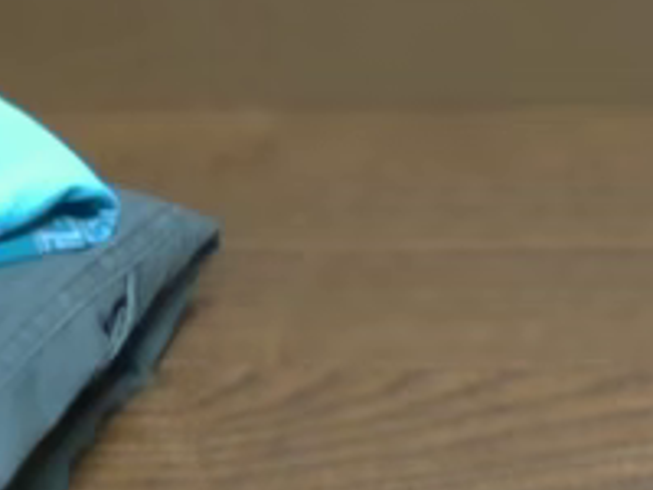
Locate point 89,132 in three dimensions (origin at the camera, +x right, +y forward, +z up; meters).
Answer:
(-0.132, 0.595, 0.062)

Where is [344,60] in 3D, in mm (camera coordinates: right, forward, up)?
(10, 600, 101)

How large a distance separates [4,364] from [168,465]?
7.4cm

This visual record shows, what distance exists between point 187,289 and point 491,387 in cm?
12.3

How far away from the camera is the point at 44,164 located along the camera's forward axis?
1.203 feet

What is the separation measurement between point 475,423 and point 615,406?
0.168ft

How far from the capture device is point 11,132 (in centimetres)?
38.1

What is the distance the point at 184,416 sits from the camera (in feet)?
1.24

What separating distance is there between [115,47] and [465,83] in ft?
0.64

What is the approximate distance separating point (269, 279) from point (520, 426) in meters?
0.14

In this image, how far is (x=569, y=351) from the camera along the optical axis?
40.6cm

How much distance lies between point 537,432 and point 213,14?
321 mm

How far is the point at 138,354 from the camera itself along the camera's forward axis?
0.39m

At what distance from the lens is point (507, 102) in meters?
0.61

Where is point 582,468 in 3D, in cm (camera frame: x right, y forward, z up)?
(8.5, 34.9, -7.5)

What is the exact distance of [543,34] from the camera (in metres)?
0.59

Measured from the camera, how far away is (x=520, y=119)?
1.944 ft

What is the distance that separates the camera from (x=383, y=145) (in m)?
0.57
